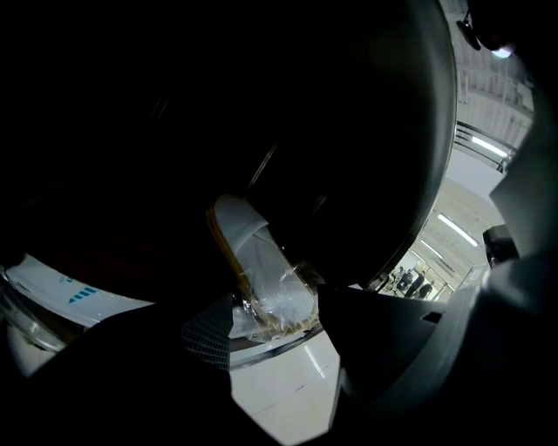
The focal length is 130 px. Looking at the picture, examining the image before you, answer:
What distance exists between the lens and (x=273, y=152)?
1.392 feet

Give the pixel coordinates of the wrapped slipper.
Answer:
[259,260]

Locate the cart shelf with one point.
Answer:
[289,346]
